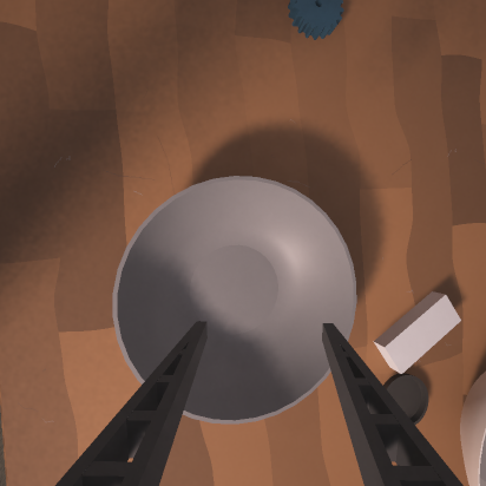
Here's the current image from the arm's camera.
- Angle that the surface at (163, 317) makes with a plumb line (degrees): 49°
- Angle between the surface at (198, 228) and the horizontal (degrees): 40°
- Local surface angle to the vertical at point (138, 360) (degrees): 26°
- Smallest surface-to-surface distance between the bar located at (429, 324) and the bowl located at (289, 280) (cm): 6.8 centimeters
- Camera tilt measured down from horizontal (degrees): 80°
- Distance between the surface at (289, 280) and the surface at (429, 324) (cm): 15.1 centimeters
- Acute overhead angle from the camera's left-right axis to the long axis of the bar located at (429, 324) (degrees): 34°
